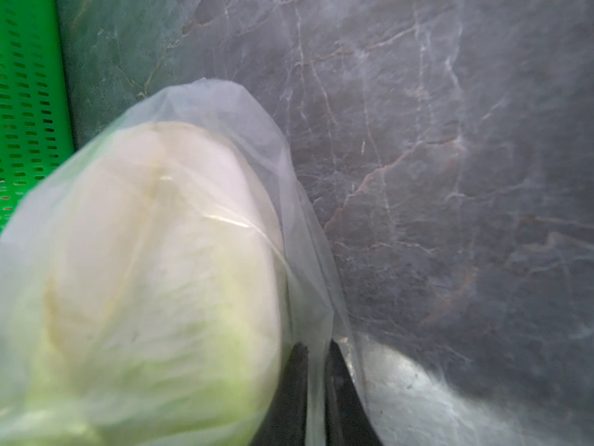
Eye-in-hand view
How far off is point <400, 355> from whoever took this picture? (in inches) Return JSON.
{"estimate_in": 3.8}
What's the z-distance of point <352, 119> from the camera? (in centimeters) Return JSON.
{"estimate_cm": 9.2}
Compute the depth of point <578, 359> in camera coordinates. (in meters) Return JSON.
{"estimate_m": 0.065}
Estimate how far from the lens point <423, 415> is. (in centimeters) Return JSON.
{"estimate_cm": 9.4}
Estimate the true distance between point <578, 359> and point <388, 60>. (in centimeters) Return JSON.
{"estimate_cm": 10.0}
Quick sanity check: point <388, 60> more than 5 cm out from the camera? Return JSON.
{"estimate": true}
